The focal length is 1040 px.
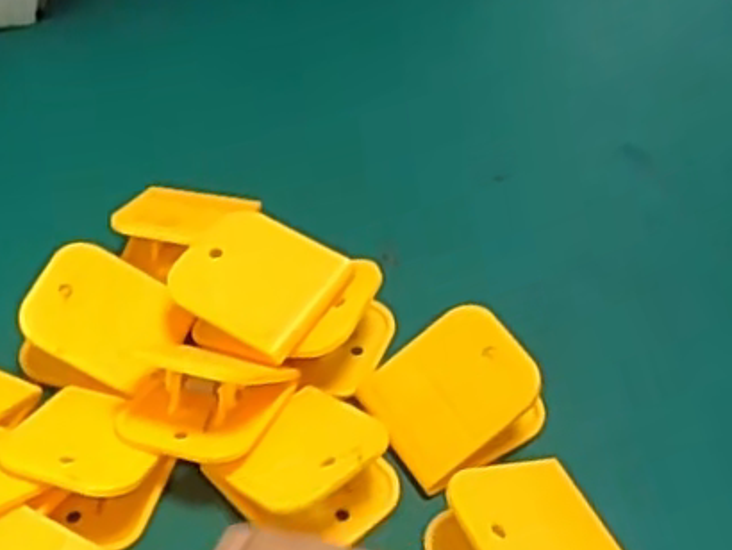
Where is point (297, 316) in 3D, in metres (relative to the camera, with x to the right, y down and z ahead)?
(-0.024, 0.015, 0.359)

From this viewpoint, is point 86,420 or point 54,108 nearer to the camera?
point 86,420

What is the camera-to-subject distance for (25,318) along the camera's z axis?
360 mm

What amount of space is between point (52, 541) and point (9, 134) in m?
0.27

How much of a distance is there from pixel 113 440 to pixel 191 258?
0.239 feet

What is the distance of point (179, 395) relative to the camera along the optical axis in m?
0.35

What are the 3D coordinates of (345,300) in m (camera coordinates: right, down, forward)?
(-0.007, 0.009, 0.367)

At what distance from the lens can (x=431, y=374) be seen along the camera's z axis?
0.36 meters

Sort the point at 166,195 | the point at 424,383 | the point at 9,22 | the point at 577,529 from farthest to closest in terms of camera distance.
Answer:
the point at 9,22 → the point at 166,195 → the point at 424,383 → the point at 577,529

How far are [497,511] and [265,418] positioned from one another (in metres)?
0.08

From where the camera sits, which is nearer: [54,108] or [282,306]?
[282,306]

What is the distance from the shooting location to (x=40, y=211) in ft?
1.70

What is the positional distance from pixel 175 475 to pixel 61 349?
0.06 meters

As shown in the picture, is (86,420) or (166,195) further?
(166,195)

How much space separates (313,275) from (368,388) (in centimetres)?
4.4

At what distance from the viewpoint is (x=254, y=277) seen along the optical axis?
1.209 ft

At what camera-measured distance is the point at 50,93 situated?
52.0 centimetres

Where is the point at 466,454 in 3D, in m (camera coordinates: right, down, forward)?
(0.033, 0.059, 0.340)

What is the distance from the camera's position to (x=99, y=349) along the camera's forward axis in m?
0.36

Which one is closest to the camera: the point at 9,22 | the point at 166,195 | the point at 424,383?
the point at 424,383

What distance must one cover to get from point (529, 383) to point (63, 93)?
302 millimetres

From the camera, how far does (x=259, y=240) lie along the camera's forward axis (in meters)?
0.38

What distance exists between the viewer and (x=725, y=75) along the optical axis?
48.8cm
